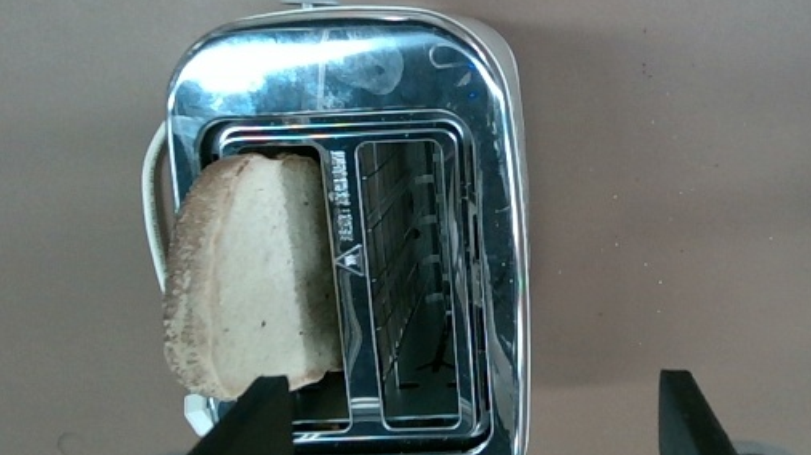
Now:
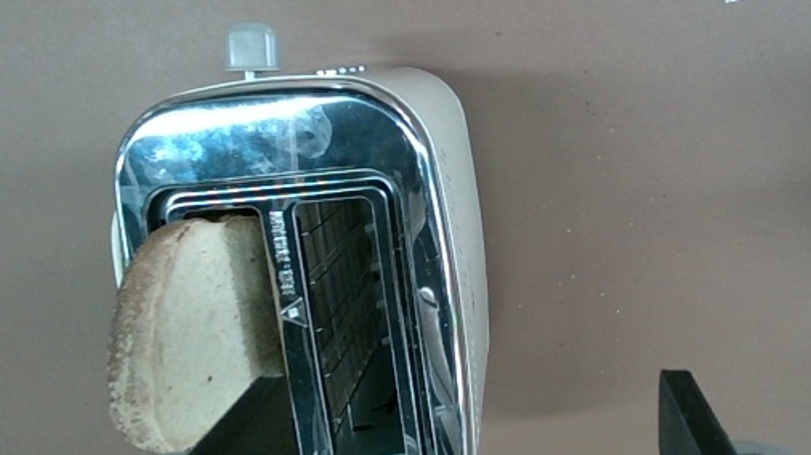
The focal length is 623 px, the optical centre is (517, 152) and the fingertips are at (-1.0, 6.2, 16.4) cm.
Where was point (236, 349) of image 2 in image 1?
[288, 295]
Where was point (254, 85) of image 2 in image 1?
[320, 13]
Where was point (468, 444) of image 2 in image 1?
[524, 409]
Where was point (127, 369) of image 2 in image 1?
[184, 307]
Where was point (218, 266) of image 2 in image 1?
[274, 206]
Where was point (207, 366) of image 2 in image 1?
[261, 310]
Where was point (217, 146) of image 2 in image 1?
[278, 77]
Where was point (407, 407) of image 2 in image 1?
[464, 366]
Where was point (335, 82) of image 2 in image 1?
[408, 14]
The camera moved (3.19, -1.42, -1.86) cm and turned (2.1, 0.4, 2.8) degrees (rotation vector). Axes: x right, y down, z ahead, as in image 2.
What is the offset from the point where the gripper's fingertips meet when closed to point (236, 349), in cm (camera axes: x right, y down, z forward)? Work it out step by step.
Same point in image 1: (288, 295)
Lens distortion: small
Without the rotation = (288, 295) rotated by (-2.1, -0.4, -2.8) degrees = (289, 331)
Parallax in x = 289 - 236 = 53 px
Pixels from centre = 289 - 517 = -228 px
Depth = (focal length * move right - pixels from centre * move ahead) / parallax = (623 * 3.19 - (-228) * (-1.86)) / 53 = (1987.37 - 424.08) / 53 = 1563.29 / 53 = 29.5 cm
Right of the camera ≈ -13.5 cm
Down from the camera ≈ 9.4 cm
From the fingertips = (right, down, depth) - fingertips = (-13.5, 9.4, 29.5) - (-1.0, 6.2, 16.4) = (-12.5, 3.2, 13.1) cm
If I closed now, would that point be between the fingertips? no
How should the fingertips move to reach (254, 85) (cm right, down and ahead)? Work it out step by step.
Same point in image 1: (320, 13)
Lens distortion: small
Without the rotation = (320, 13) rotated by (-2.1, -0.4, -2.8) degrees = (311, 46)
Parallax in x = 311 - 254 = 57 px
Pixels from centre = 311 - 517 = -206 px
Depth = (focal length * move right - pixels from centre * move ahead) / parallax = (623 * 3.19 - (-206) * (-1.86)) / 57 = (1987.37 - 383.16) / 57 = 1604.21 / 57 = 28.1 cm
Right of the camera = (x - centre x) * depth / focal length = (254 - 517) * 28.1 / 623 = -11.9 cm
Down from the camera = (y - centre y) * depth / focal length = (85 - 152) * 28.1 / 623 = -3.0 cm
From the fingertips = (right, down, depth) - fingertips = (-11.9, -3.0, 28.1) - (-1.0, 6.2, 16.4) = (-10.9, -9.2, 11.7) cm
If I closed now, would that point be between the fingertips? no
